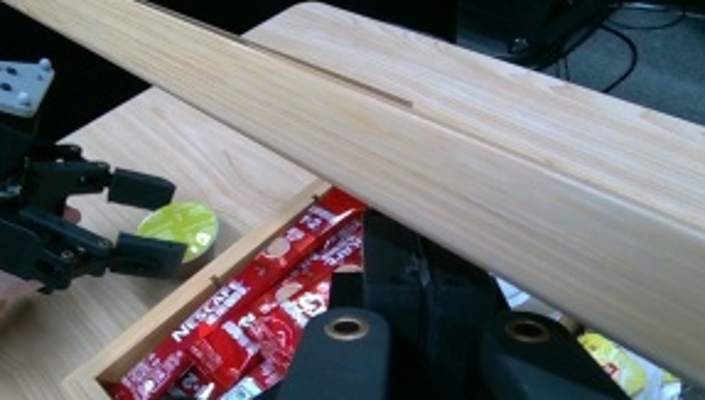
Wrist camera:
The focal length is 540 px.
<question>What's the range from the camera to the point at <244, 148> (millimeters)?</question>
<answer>Approximately 456 millimeters.</answer>
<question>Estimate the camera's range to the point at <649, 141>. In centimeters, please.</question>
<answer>The camera is 38.9 centimeters from the point at <649, 141>.</answer>
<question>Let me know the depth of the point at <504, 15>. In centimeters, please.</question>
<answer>Close to 158.9 centimeters.</answer>
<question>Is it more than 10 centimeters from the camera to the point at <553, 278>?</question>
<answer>no</answer>
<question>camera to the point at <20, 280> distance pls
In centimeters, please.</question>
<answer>It's 29.3 centimeters away.</answer>
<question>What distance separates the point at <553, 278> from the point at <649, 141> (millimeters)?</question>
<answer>The distance is about 379 millimeters.</answer>
